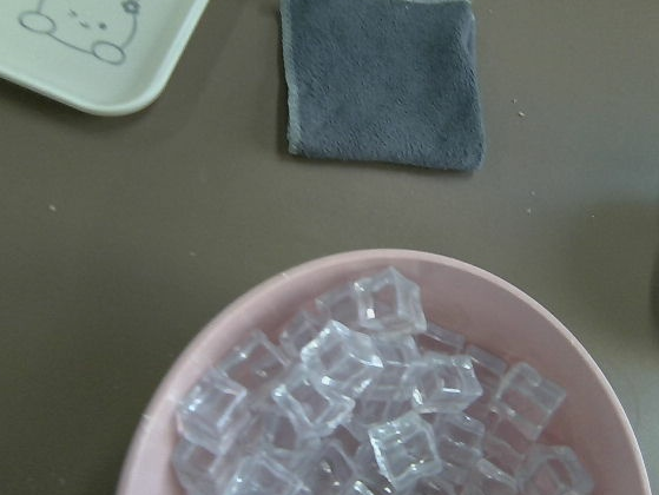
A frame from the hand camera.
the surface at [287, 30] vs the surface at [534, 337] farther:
the surface at [287, 30]
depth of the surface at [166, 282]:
29 centimetres
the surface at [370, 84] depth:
33 centimetres
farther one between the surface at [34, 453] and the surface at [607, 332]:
the surface at [607, 332]
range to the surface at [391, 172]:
33 centimetres
